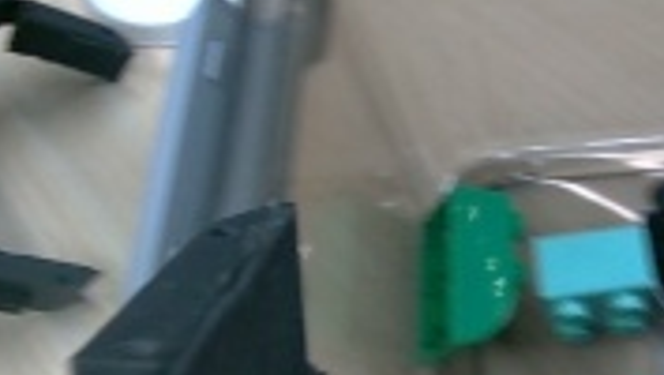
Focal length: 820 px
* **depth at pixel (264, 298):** 0.09 m
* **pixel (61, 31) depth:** 0.32 m
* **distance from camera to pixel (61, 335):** 0.29 m
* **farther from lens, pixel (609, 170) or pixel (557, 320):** Pixel (609, 170)
